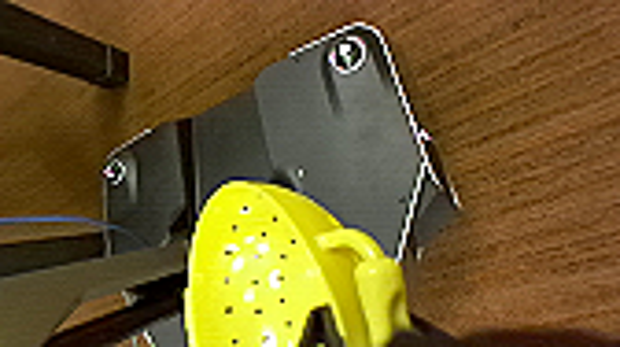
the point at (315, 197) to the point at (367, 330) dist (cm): 36
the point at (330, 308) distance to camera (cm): 13
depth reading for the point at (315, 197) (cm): 49
